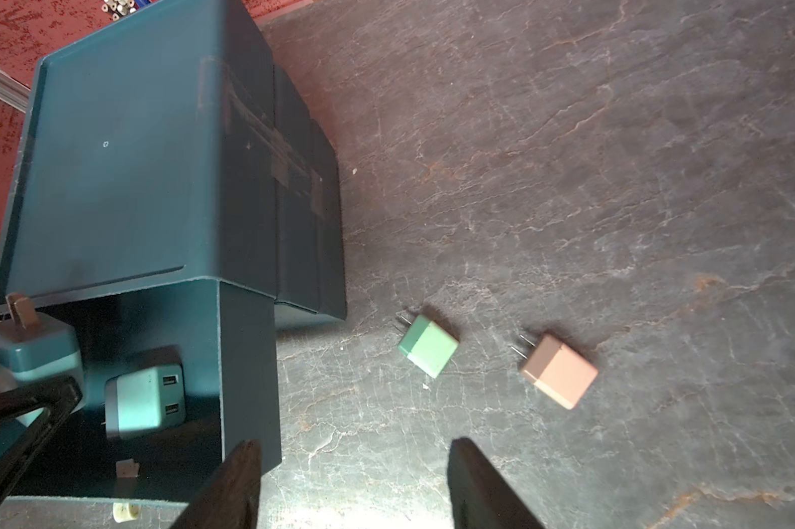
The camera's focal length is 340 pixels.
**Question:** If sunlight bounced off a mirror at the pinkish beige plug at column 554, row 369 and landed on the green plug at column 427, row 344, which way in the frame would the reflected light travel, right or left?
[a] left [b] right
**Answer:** [a]

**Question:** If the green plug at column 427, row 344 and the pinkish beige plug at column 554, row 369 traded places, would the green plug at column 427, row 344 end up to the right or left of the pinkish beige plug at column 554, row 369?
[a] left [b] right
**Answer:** [b]

